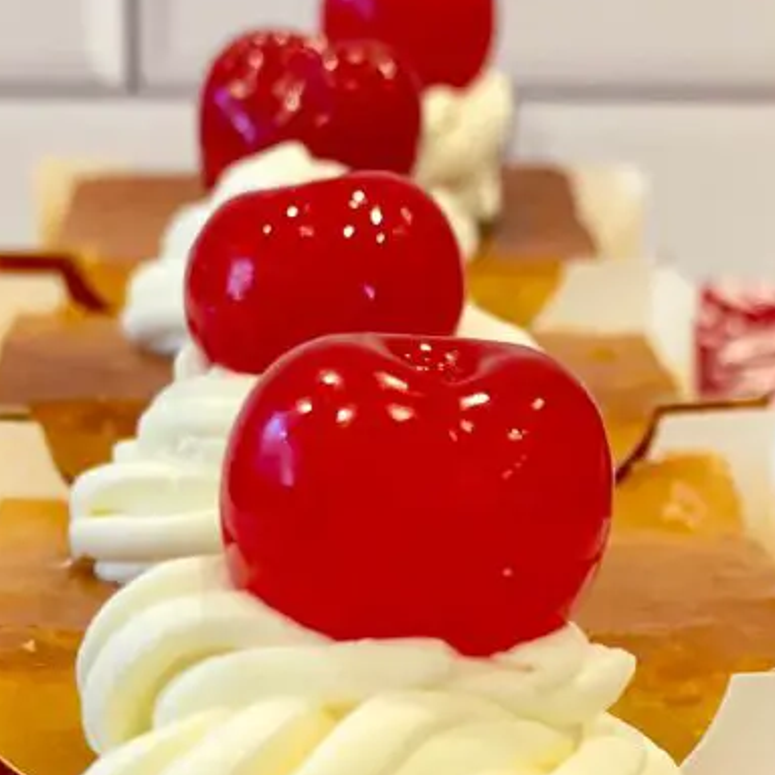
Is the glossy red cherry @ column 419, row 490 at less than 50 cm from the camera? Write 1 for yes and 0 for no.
1
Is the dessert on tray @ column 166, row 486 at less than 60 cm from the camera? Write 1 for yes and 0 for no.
1
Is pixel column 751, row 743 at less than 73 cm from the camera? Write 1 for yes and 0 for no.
1
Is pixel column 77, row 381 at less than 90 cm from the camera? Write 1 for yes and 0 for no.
1
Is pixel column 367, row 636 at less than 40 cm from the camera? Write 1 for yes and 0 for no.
1
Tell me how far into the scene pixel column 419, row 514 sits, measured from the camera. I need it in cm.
~23.3 cm
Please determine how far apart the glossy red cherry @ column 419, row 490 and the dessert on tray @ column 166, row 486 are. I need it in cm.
~8.7 cm
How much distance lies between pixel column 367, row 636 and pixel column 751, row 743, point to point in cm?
~6.2 cm
